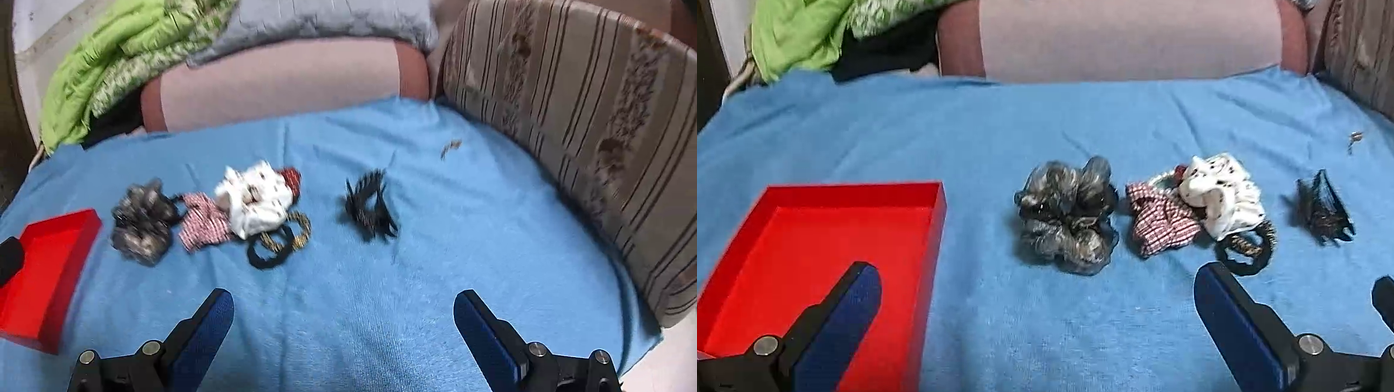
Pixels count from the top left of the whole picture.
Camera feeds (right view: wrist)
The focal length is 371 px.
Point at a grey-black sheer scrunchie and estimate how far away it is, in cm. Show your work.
Location: (1066, 220)
Opposite edges: (1061, 162), (1073, 271)
Apparent size = sqrt((1073 - 1061)^2 + (271 - 162)^2) = 110 px
Physical size ≈ 9.8 cm
Depth = focal length * physical size / apparent size = 371 * 9.8 / 110 = 33.1 cm
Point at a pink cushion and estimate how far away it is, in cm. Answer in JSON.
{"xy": [1133, 33], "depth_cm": 64.7}
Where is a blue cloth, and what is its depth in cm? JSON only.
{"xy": [1071, 356], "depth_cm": 24.4}
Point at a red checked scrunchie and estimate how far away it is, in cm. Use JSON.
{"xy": [1159, 228], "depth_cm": 31.2}
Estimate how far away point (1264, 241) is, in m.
0.30
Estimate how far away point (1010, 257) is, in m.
0.33
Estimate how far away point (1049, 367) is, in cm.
23.7
